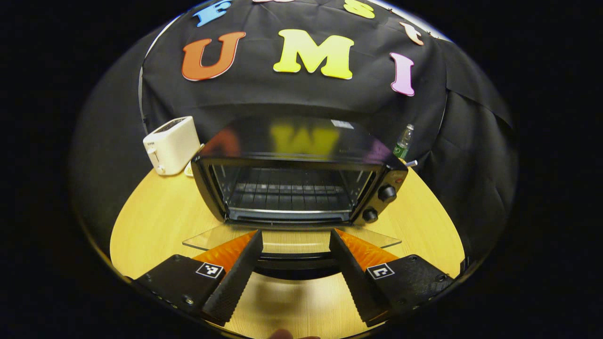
Report the depth value at the spot at pixel (176, 195). (Unit: centimeters) Answer in JSON.
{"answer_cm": 29.8}
Let me know the depth of the small dish at (189, 171). (Unit: centimeters) Answer in JSON.
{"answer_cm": 37.2}
Does the green-labelled bottle at (401, 142) lie farther from the camera than the black electric oven at (291, 188)? Answer in JSON.
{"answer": true}
